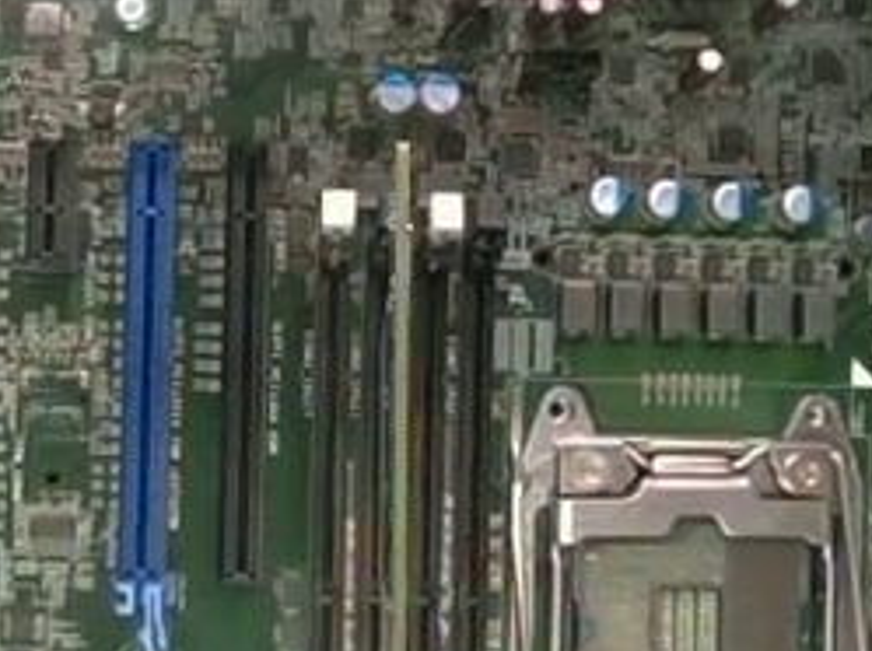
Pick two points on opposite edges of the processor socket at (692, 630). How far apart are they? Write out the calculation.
True size ≈ 7.7 cm
Edge pixels: (513, 630), (866, 630)
Apparent size = 866 − 513 = 353 px
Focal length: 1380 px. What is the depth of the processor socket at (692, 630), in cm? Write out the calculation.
Distance from the camera = focal length × true size / apparent size = 1380 × 7.7 / 353 = 30.1 cm
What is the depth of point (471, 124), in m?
0.299
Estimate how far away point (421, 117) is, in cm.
29.8
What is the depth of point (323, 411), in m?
0.295
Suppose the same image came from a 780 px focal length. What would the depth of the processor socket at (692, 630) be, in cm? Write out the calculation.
Distance from the camera = focal length × true size / apparent size = 780 × 7.7 / 353 = 17.0 cm
